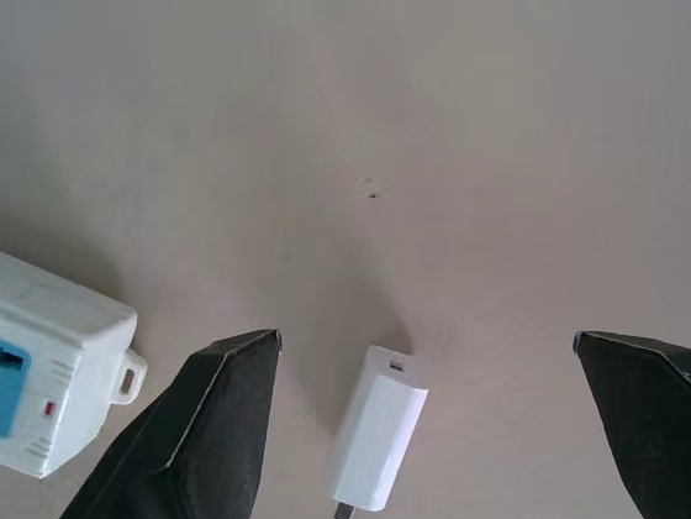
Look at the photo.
Measured along its longest side, the charger at pixel <376, 426> is about 2.2 inches.
The width of the charger at pixel <376, 426> is 1.0 inches.
Seen from the camera, the charger at pixel <376, 426> lies at a depth of 6.5 inches.
